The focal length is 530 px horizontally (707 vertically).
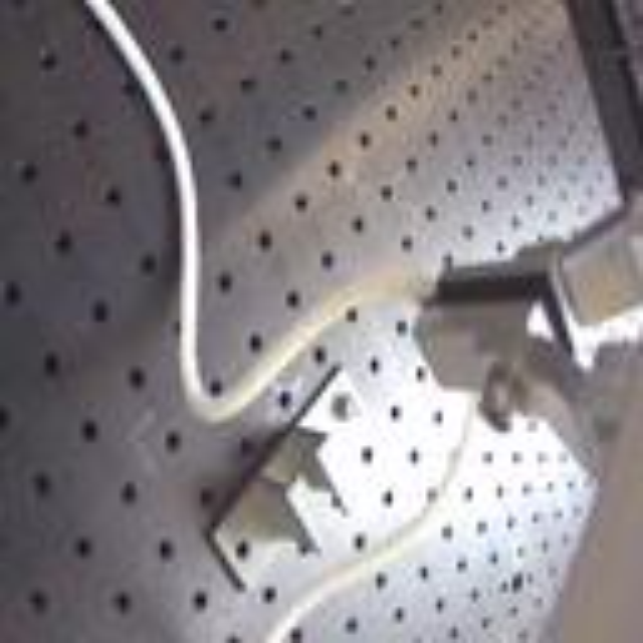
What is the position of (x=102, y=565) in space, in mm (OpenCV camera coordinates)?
(-88, 71, 187)

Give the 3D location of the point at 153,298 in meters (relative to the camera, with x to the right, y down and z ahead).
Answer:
(-0.068, -0.008, 0.201)

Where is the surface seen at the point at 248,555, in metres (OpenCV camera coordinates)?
(-0.034, 0.076, 0.222)

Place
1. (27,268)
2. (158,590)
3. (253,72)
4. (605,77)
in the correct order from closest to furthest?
(27,268) → (158,590) → (253,72) → (605,77)

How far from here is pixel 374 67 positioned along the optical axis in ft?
0.891

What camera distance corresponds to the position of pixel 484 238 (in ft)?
1.074

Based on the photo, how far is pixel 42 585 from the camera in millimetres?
172

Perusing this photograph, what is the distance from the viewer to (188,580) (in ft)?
0.683

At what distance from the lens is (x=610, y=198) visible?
1.500ft

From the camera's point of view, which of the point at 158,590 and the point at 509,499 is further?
the point at 509,499

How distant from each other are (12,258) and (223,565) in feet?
0.422

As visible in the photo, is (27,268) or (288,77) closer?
(27,268)

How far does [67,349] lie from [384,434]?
0.161m

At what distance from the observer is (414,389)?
0.287 meters

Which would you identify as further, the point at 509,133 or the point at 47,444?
the point at 509,133

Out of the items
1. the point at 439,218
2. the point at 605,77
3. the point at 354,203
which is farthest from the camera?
the point at 605,77

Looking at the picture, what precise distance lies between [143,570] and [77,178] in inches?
4.68

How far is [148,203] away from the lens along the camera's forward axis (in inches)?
7.86

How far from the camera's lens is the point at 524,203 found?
360 mm

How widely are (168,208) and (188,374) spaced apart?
5.5cm

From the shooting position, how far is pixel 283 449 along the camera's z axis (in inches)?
9.14

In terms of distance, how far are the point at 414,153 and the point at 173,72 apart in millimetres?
141

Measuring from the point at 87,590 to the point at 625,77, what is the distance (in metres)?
1.378
